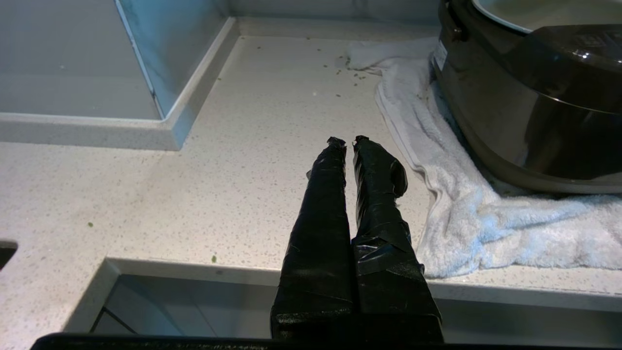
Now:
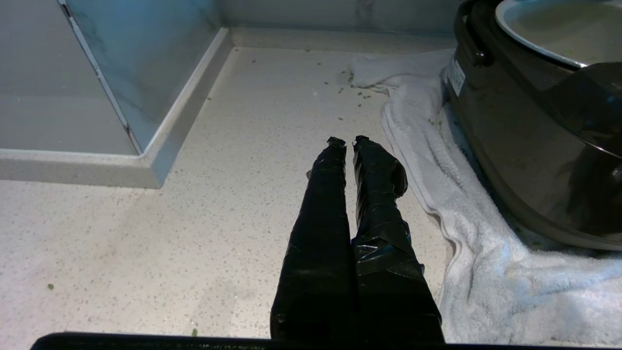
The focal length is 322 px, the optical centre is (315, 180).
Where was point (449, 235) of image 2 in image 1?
[432, 186]
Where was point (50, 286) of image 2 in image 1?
[90, 224]
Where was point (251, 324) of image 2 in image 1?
[262, 252]
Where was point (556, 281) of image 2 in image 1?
[519, 216]
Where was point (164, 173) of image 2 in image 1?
[183, 138]
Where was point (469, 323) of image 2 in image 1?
[444, 248]
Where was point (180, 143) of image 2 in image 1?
[195, 114]
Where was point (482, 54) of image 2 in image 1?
[459, 30]
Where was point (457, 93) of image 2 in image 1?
[441, 68]
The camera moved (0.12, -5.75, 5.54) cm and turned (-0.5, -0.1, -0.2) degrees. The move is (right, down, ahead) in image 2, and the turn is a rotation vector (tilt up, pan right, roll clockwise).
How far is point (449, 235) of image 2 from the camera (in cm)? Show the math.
Match in image 1: (432, 186)
Lens distortion: small
Corrected for the turn = (432, 186) rotated by (0.5, 0.1, 0.2) degrees = (433, 184)
Parallax in y = 184 - 235 = -51 px
Pixels from centre = 184 - 180 = 4 px
Depth = (focal length × move down - pixels from centre × move ahead) / parallax = (322 × (-5.75) - 4 × 5.54) / (-51) = (-1851.5 - 22.16) / (-51) = -1873.66 / (-51) = 36.7 cm
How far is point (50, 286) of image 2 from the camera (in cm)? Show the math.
Match in image 1: (90, 224)
Lens distortion: small
Corrected for the turn = (90, 224) rotated by (0.5, 0.1, 0.2) degrees = (91, 220)
Parallax in y = 220 - 286 = -66 px
Pixels from centre = 220 - 180 = 40 px
Depth = (focal length × move down - pixels from centre × move ahead) / parallax = (322 × (-5.75) - 40 × 5.54) / (-66) = (-1851.5 - 221.6) / (-66) = -2073.1 / (-66) = 31.4 cm
